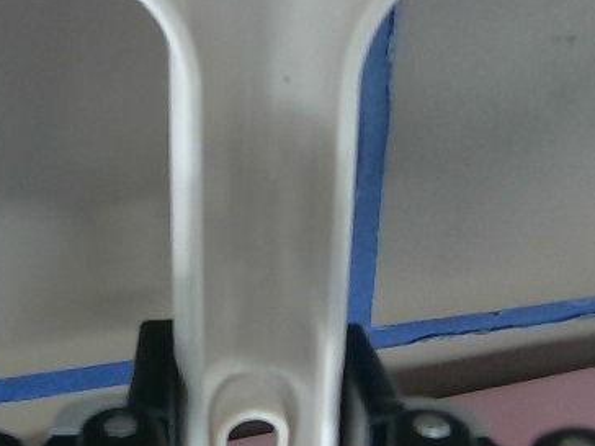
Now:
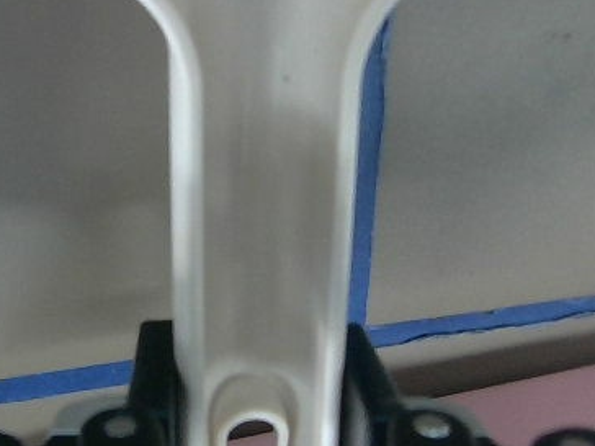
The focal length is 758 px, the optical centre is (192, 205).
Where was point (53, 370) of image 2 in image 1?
[61, 368]
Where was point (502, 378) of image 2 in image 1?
[507, 379]
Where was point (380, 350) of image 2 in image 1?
[384, 350]
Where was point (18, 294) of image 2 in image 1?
[27, 294]
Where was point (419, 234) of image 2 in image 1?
[424, 235]
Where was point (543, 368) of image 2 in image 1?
[547, 369]
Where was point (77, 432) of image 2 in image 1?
on the gripper
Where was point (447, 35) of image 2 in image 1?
[452, 38]
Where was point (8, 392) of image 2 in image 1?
[17, 391]
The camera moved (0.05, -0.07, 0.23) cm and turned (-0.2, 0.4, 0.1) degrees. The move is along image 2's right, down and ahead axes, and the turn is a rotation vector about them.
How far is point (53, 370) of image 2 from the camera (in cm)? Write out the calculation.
In image 1: (61, 368)
Lens distortion: small
Without the rotation = (61, 368) rotated by (0.2, -0.4, -0.1) degrees = (56, 366)
Disparity in y = 366 - 370 = -4 px, too small to triangulate
Depth ≈ 22.4 cm
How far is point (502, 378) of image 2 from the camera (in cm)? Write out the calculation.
In image 1: (507, 379)
Lens distortion: small
Without the rotation = (507, 379) rotated by (0.2, -0.4, -0.1) degrees = (501, 375)
Disparity in y = 375 - 378 = -3 px, too small to triangulate
Depth ≈ 25.6 cm
